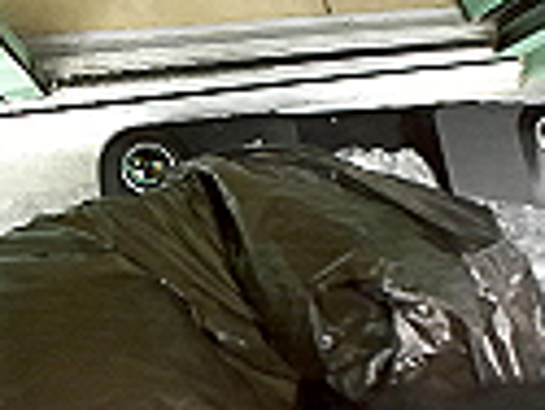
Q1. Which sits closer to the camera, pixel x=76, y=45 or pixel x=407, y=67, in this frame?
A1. pixel x=76, y=45

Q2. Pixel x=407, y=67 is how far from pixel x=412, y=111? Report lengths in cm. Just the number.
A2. 29.8

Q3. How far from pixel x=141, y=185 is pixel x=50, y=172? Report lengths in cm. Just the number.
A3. 35.8

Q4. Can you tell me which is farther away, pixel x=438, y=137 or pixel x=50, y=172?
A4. pixel x=50, y=172

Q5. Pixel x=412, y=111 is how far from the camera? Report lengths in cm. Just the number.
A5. 56.6

